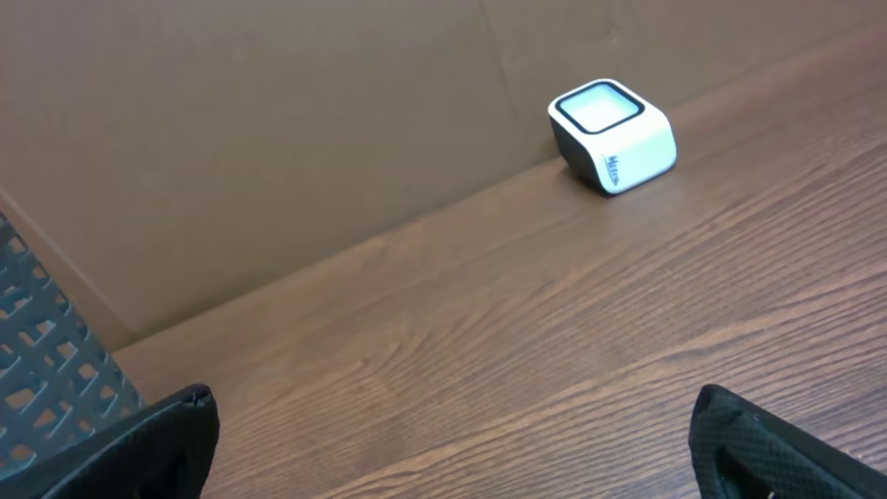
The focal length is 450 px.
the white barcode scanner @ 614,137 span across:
110mm
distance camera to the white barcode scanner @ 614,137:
459mm
